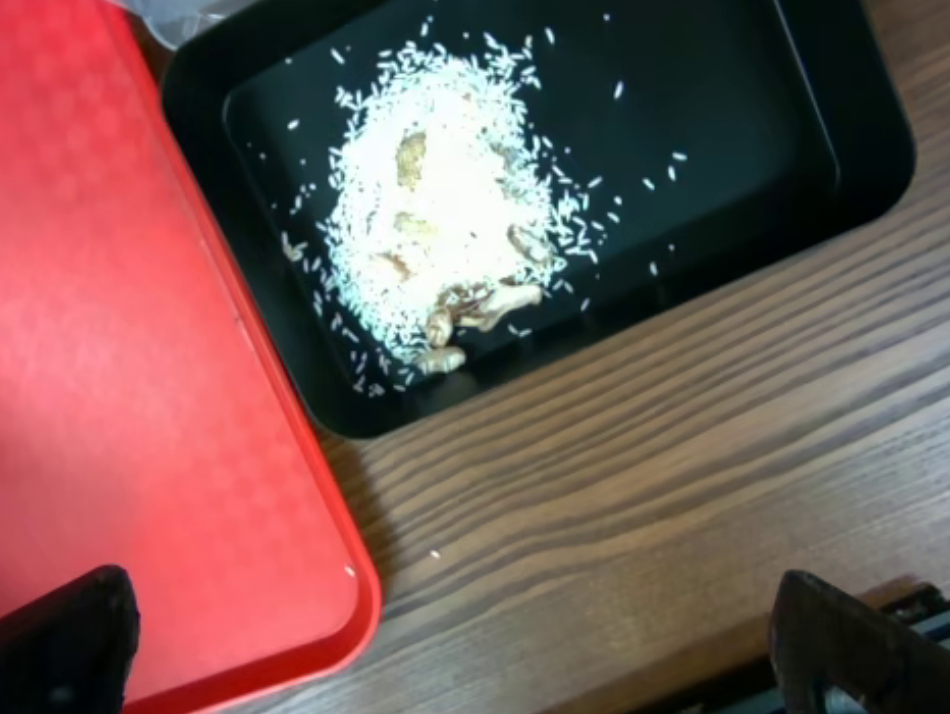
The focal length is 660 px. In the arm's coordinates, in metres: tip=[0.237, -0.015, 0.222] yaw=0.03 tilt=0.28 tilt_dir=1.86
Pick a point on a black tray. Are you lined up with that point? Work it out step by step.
Black tray: pixel (751, 66)
Where the gripper would land: (489, 363)
Error right in the picture ≈ 0.112 m
Error up in the picture ≈ 0.132 m
Picture right, in the arm's axes = (cos(yaw), sin(yaw)) = (cos(0.03), sin(0.03)) = (1.000, 0.030)
Picture up, in the arm's axes = (-sin(yaw), cos(yaw)) = (-0.030, 1.000)
Move = error right × picture right + error up × picture up = 0.112 × (1.000, 0.030) + 0.132 × (-0.030, 1.000) = (0.108, 0.135) m
New position = tip + move = (0.237, -0.015) + (0.108, 0.135) = (0.345, 0.120) m
Length of the move = √(0.108² + 0.135²) = 0.173 m
Lined up (within 0.02 m)? 0.173 ≥ 0.02, so no
